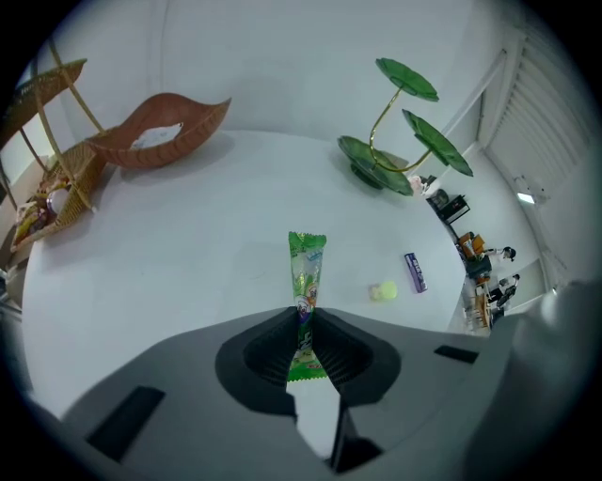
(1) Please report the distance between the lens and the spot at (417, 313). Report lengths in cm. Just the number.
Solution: 18.7
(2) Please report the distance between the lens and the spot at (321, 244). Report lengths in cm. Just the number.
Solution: 11.2
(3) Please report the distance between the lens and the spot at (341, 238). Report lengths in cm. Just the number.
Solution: 21.0
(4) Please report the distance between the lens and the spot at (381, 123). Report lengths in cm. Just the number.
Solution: 57.3
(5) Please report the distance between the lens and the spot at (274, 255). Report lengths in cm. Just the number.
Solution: 16.2
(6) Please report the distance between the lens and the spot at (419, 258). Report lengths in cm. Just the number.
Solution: 26.0
